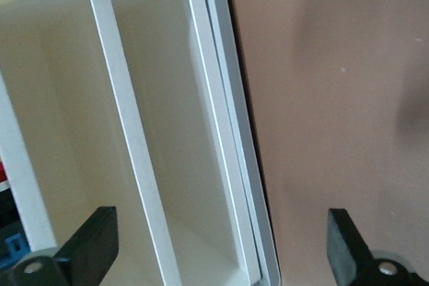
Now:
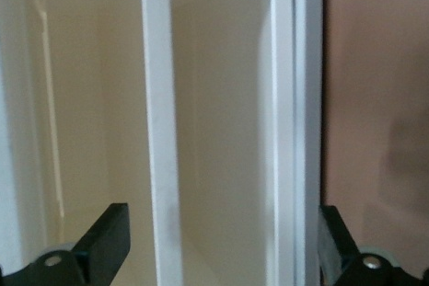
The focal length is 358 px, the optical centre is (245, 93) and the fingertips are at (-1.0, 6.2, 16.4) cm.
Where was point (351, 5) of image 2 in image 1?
[247, 3]
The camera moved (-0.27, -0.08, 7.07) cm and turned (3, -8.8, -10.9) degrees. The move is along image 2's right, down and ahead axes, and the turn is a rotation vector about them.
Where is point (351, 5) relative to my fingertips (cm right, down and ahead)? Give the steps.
Same point in image 1: (247, 3)
Lens distortion: small
Corrected for the turn = (247, 3) rotated by (-3, 8.8, 10.9) degrees = (317, 29)
Disparity in x = 317 - 351 = -34 px
Pixels from centre = 317 - 245 = 72 px
Depth = (focal length · move right - pixels from centre · move ahead) / disparity = (358 · (-0.27) - 72 · 7.07) / (-34) = (-96.66 - 509.04) / (-34) = -605.7 / (-34) = 17.8 cm
Right of the camera = (x - centre x) · depth / focal length = (351 - 245) · 17.8 / 358 = 5.3 cm
Down from the camera = (y - centre y) · depth / focal length = (5 - 93) · 17.8 / 358 = -4.4 cm
Offset = (right, down, depth) - fingertips = (5.3, -4.4, 17.8) - (-1.0, 6.2, 16.4) = (6.3, -10.6, 1.4) cm
Would closing now pinch that exact spot? no
